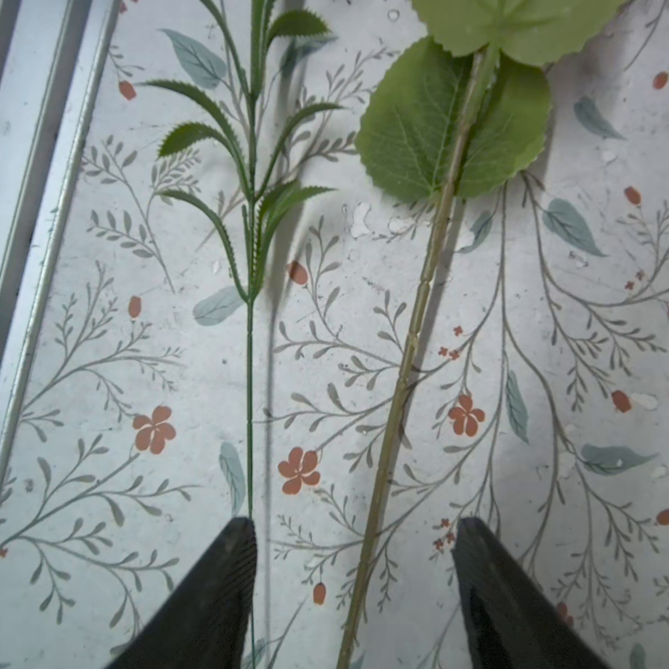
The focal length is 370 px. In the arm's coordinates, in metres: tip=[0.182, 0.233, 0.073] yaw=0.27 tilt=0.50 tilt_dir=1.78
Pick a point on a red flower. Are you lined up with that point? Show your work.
Red flower: pixel (465, 414)
Spot straight below the gripper: (351, 461)
Gap right in the picture ≈ 0.049 m
Gap up in the picture ≈ 0.019 m
Picture right, in the arm's axes = (cos(yaw), sin(yaw)) = (cos(0.27), sin(0.27)) = (0.964, 0.267)
Picture up, in the arm's axes = (-sin(yaw), cos(yaw)) = (-0.267, 0.964)
Move = gap right × picture right + gap up × picture up = 0.049 × (0.964, 0.267) + 0.019 × (-0.267, 0.964) = (0.042, 0.031) m
New position = tip + move = (0.182, 0.233) + (0.042, 0.031) = (0.224, 0.264) m
Distance to move = √(0.042² + 0.031²) = 0.052 m
Lined up (within 0.02 m)? 0.052 ≥ 0.02, so no
